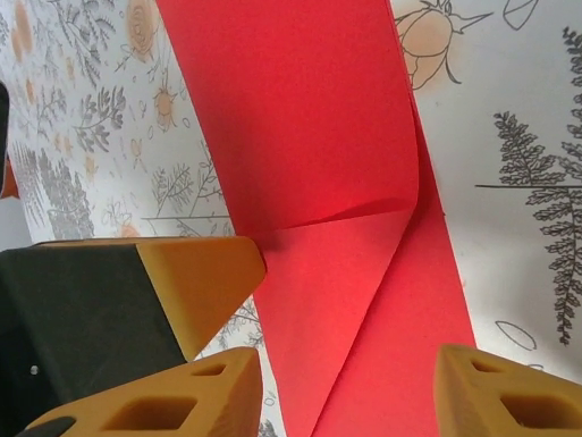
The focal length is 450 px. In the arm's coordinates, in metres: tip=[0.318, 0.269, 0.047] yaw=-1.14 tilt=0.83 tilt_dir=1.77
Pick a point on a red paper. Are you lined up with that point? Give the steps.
Red paper: at (278, 19)
Going straight down, the gripper lands at: (439, 314)
Error right in the picture ≈ -0.059 m
Error up in the picture ≈ 0.075 m
Picture right, in the arm's axes = (cos(yaw), sin(yaw)) = (cos(-1.14), sin(-1.14)) = (0.418, -0.909)
Picture up, in the arm's axes = (-sin(yaw), cos(yaw)) = (0.909, 0.418)
Move = error right × picture right + error up × picture up = -0.059 × (0.418, -0.909) + 0.075 × (0.909, 0.418) = (0.044, 0.085) m
New position = tip + move = (0.318, 0.269) + (0.044, 0.085) = (0.362, 0.354) m
Distance to move = √(0.044² + 0.085²) = 0.096 m
Lined up (within 0.02 m)? 0.096 ≥ 0.02, so no
